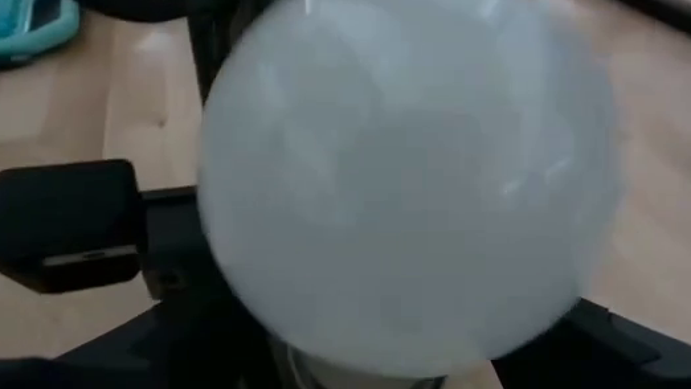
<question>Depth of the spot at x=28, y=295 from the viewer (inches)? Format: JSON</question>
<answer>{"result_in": 7.7}</answer>
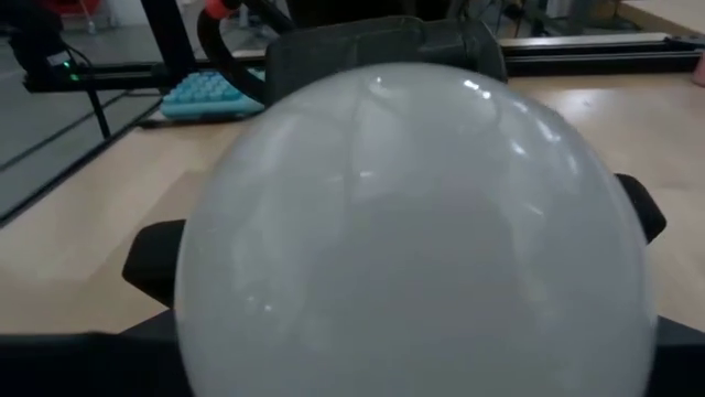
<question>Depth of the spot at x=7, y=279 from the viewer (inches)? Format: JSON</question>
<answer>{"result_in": 9.8}</answer>
